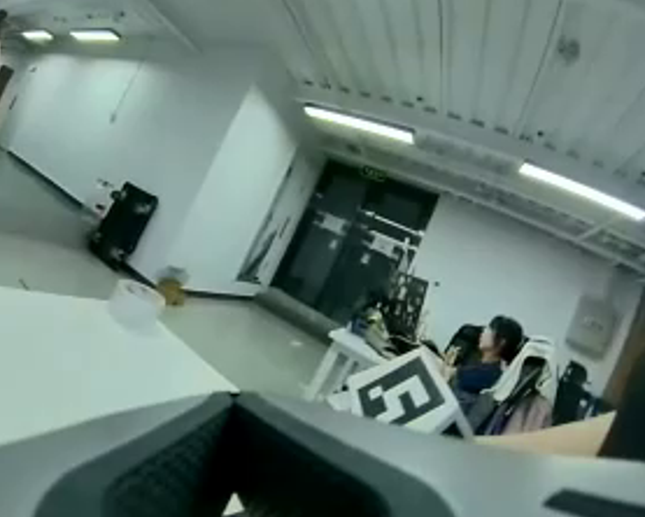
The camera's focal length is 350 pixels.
Q: Camera distance of point column 138, row 222?
A: around 2.98 m
Q: What's the distance from my viewpoint to point column 457, row 231?
A: around 4.20 m
Q: Give the depth of point column 336, row 59 relative to the camera.
A: around 2.89 m
